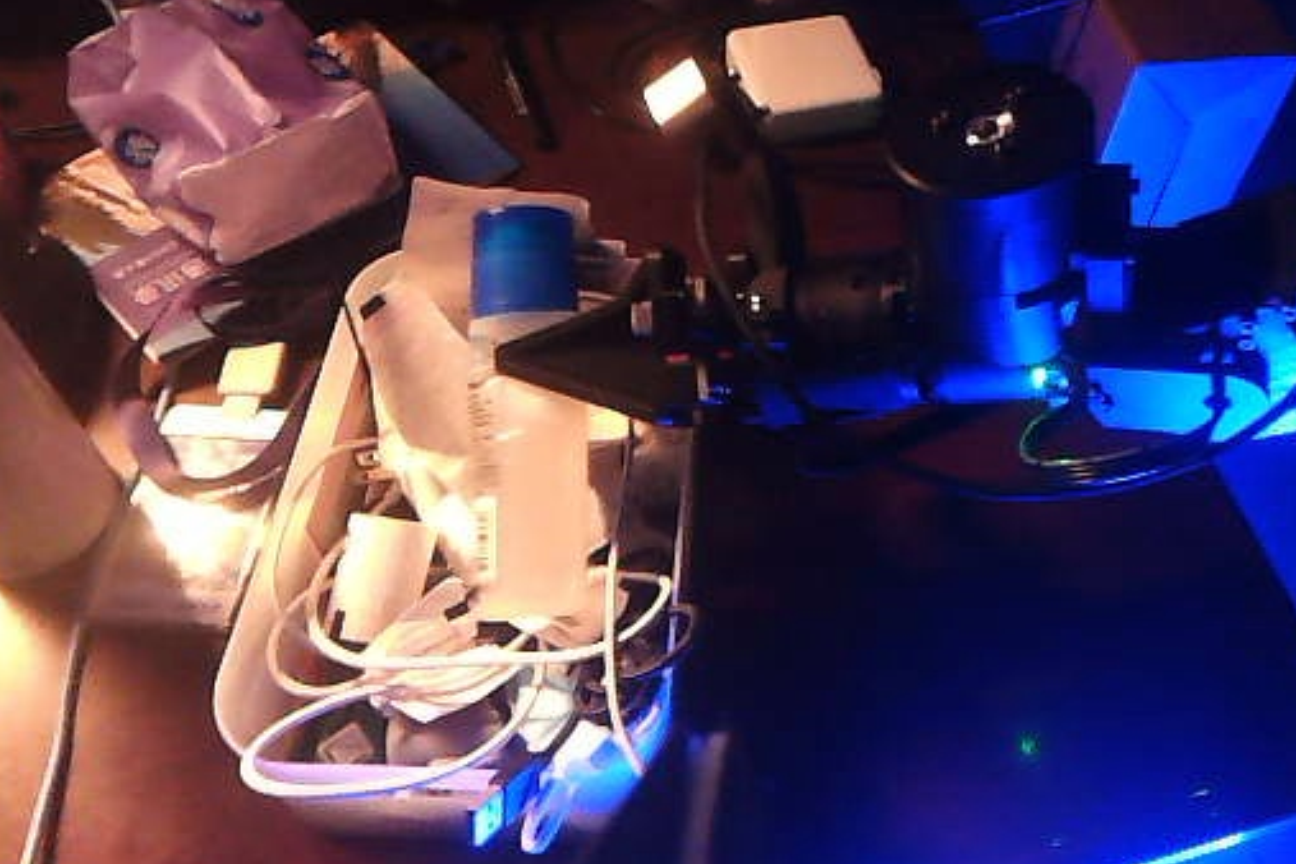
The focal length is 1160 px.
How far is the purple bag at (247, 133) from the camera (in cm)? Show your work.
Actual span: about 13.8 cm
Opposite edges: (146, 6), (320, 224)
Span in pixels = sqrt((320 - 146)^2 + (224 - 6)^2) = 279 px
Depth = focal length * actual span / span in pixels = 1160 * 13.8 / 279 = 57.4 cm
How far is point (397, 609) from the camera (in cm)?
43.3
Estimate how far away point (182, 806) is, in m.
0.441
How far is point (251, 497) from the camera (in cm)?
51.8
